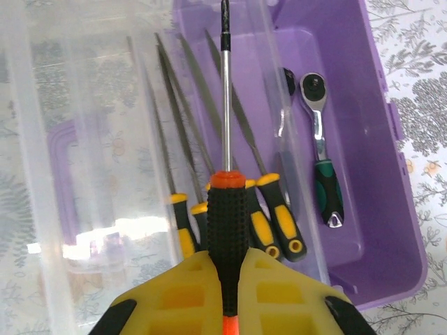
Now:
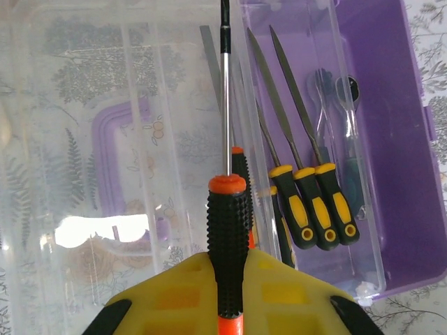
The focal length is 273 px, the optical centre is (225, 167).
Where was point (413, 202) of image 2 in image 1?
[385, 208]
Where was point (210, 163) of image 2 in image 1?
[168, 176]
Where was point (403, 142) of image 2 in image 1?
[370, 141]
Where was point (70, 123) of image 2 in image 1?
[25, 145]
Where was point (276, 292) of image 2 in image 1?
on the gripper
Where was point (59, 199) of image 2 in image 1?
[17, 221]
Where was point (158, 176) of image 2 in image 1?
[115, 192]
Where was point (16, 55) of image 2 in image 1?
out of view
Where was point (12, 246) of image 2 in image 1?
out of view
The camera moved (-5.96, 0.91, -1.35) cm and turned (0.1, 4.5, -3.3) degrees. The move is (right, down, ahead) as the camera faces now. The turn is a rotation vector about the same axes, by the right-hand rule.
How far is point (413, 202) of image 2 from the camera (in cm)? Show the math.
Same point in image 1: (385, 208)
Lens distortion: small
Without the rotation = (385, 208) rotated by (-0.1, -4.5, 3.3) degrees = (355, 215)
Shift in x = 355 - 413 = -58 px
Pixels from centre = 355 - 225 = 130 px
Depth = (focal length * move right - pixels from centre * move ahead) / shift = (273 * (-5.96) - 130 * (-1.35)) / (-58) = (-1627.08 - (-175.5)) / (-58) = -1451.58 / (-58) = 25.0 cm
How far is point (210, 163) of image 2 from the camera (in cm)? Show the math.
Same point in image 1: (168, 176)
Lens distortion: small
Without the rotation = (168, 176) rotated by (-0.1, -4.5, 3.3) degrees = (145, 173)
Shift in x = 145 - 210 = -65 px
Pixels from centre = 145 - 225 = -80 px
Depth = (focal length * move right - pixels from centre * move ahead) / shift = (273 * (-5.96) - (-80) * (-1.35)) / (-65) = (-1627.08 - 108) / (-65) = -1735.08 / (-65) = 26.7 cm
